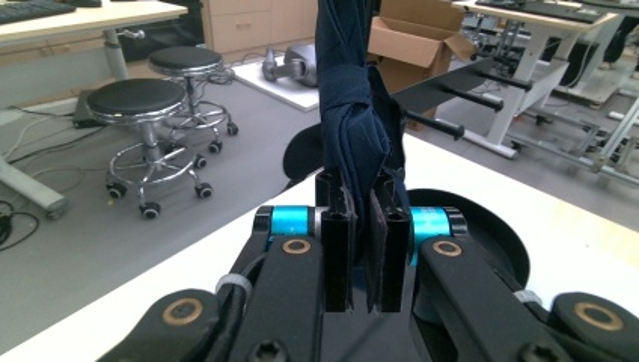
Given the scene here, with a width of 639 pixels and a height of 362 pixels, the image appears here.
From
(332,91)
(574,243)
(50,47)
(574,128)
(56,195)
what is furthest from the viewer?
(574,128)

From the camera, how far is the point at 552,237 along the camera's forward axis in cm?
38.4

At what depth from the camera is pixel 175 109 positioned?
111.3 centimetres

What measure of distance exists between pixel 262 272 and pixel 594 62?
3726mm

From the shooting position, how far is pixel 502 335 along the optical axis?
0.049 meters

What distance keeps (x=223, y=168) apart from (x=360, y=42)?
151.6cm

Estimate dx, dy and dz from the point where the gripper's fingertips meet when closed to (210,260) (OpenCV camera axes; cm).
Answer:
(-12.4, 7.5, 22.7)

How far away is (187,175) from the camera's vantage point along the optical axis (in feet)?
4.880

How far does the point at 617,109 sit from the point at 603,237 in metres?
2.961

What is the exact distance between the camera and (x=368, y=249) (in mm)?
95

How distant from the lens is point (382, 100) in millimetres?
132

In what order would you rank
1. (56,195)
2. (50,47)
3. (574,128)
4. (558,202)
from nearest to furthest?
(558,202)
(56,195)
(50,47)
(574,128)

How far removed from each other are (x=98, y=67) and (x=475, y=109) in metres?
2.319

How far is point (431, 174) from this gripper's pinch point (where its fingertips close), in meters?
0.413

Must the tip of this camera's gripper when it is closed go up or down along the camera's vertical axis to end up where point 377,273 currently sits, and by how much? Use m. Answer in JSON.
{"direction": "down", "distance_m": 0.017}

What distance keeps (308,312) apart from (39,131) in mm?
2223

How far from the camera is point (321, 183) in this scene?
0.102m

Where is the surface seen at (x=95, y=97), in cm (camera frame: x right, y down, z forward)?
(-75.3, -28.2, 109.1)

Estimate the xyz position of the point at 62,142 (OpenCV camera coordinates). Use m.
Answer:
(-1.293, -0.194, 1.632)

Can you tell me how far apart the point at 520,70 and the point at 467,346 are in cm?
196.3

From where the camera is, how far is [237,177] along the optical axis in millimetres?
1511

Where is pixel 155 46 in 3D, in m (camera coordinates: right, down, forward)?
(-1.140, -0.942, 2.265)

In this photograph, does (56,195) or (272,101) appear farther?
(272,101)

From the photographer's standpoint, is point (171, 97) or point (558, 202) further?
point (171, 97)

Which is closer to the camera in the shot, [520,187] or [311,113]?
[520,187]

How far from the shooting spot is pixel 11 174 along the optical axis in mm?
1290

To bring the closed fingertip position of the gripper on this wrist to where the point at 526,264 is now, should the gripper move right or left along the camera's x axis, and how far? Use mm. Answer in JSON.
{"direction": "right", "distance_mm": 190}
